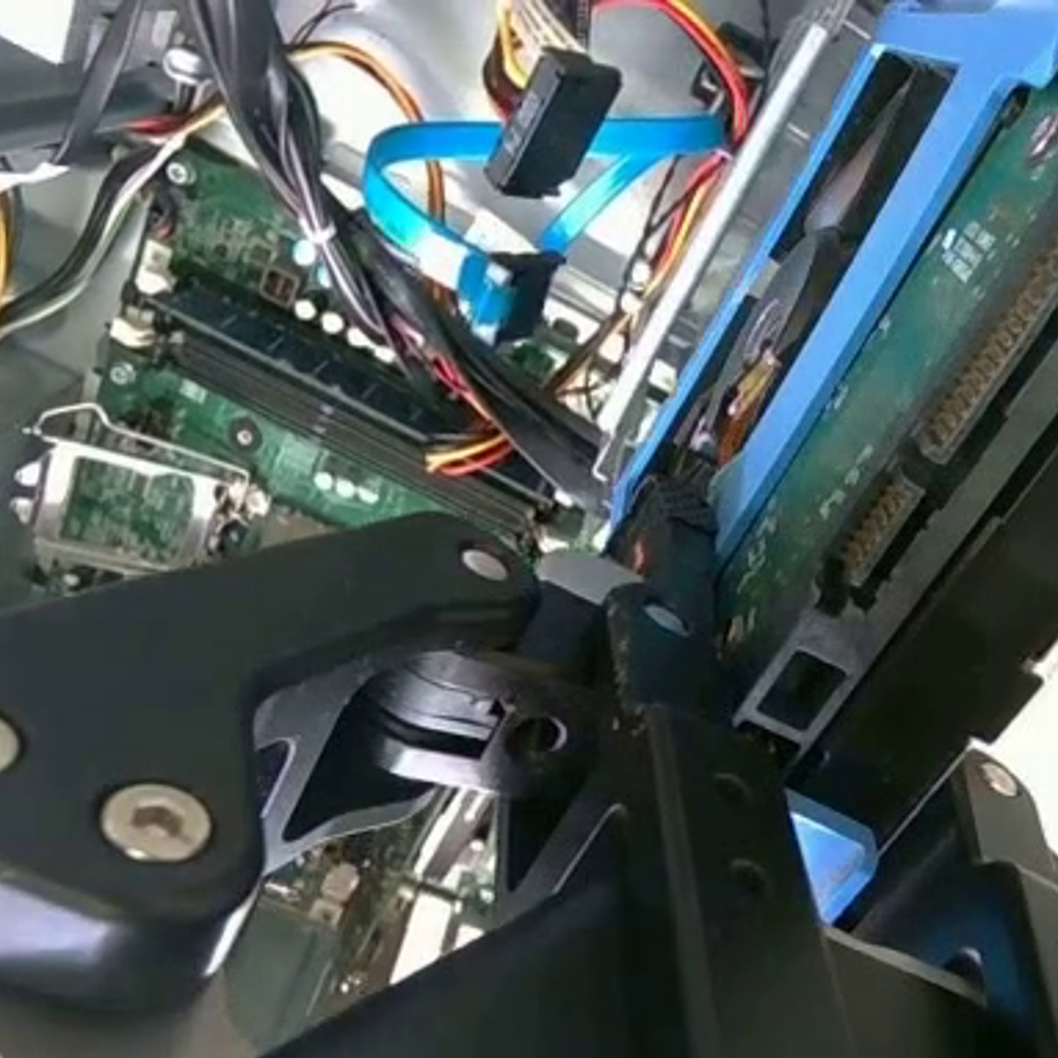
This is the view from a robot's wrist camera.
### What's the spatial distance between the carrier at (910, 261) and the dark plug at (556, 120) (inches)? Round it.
3

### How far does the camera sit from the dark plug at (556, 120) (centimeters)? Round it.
18

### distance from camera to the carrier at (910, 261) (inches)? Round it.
5

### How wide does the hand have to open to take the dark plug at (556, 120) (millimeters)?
14

